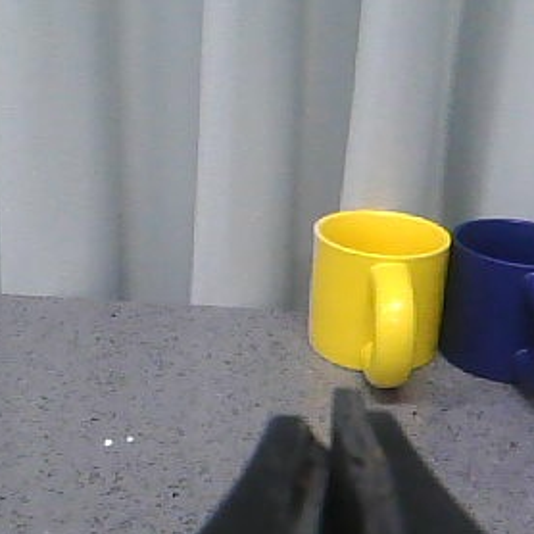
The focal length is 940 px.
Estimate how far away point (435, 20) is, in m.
0.616
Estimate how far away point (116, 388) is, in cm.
56.2
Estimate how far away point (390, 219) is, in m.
0.646
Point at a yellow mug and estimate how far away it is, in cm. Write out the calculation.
Location: (377, 260)
Endpoints: (312, 289), (441, 306)
Size in pixels = sqrt((441 - 312)**2 + (306 - 289)**2) = 130 px
Actual size ~ 8.4 cm
Distance = focal length * actual size / size in pixels = 940 * 8.4 / 130 = 60.7 cm
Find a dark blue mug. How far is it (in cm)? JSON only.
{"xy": [519, 273], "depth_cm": 56.9}
